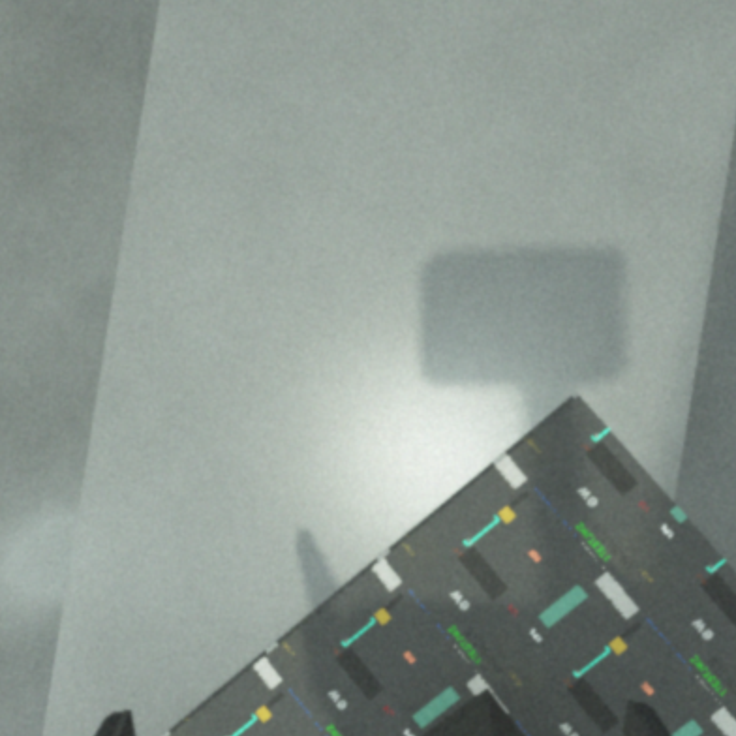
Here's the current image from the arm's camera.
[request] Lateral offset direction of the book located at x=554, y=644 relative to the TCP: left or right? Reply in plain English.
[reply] Right.
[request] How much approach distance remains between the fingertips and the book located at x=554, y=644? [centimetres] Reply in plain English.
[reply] Still 7.1 centimetres.
